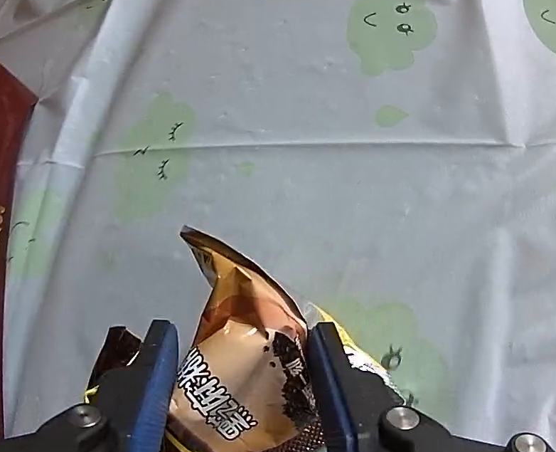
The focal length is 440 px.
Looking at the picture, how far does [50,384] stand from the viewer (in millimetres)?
176

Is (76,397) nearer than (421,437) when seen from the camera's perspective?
No

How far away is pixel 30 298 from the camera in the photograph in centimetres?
20.7

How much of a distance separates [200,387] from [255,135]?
4.58 inches

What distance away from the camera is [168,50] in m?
0.24

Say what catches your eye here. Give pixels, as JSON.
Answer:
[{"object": "dark packet", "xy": [116, 351]}]

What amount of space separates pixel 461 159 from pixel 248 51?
121 millimetres

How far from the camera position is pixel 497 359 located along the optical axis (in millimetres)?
127

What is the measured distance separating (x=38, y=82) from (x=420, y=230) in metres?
0.29

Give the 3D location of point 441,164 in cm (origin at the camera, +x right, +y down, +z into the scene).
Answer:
(6.3, -2.3, 16.0)

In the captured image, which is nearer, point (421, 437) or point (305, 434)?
point (421, 437)

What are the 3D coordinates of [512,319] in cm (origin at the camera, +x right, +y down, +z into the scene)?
(7.9, 3.1, 13.0)

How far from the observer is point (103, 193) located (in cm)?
20.9

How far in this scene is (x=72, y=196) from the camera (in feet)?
0.73

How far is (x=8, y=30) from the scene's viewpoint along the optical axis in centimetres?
36.4

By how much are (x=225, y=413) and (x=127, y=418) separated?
1.62 inches

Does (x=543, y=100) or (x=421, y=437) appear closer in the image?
(x=421, y=437)

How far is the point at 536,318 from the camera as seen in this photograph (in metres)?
0.13
